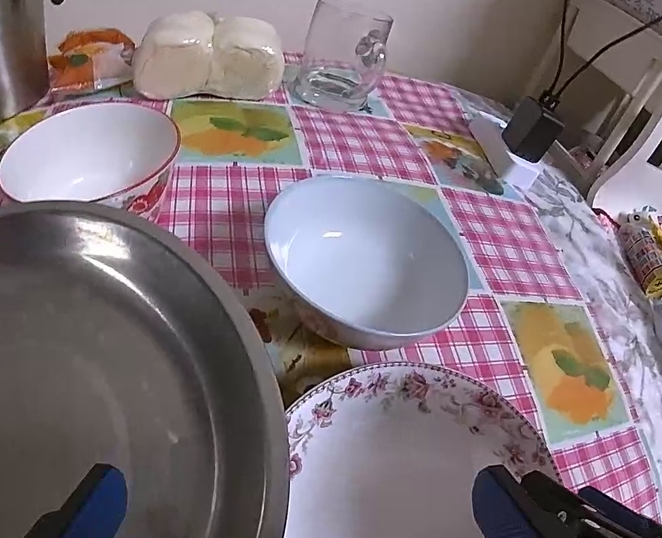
How far does the charger @ (533,127) lie from the point of view of this shot? In centimetres, please. Leave out the unit.
40.2
in the picture how much farther away the floral-rimmed white plate @ (406,527) is than the large steel plate @ (28,427)
In centimetres, please. Leave out the unit.
3.8
What is the depth value of the surface at (17,311)? In centimetres, please. Leave out the unit.
15.3
What's the camera depth reading for the pale bowl @ (367,262)? In centimetres, please. Leave out the unit.
26.0
Find the distance between the surface at (230,278) and the camera. In centimetres, please. Leave out the unit.
24.7
Camera distance of the red-rimmed bowl @ (89,155)? In centimetres, please. Leave out the unit.
25.1
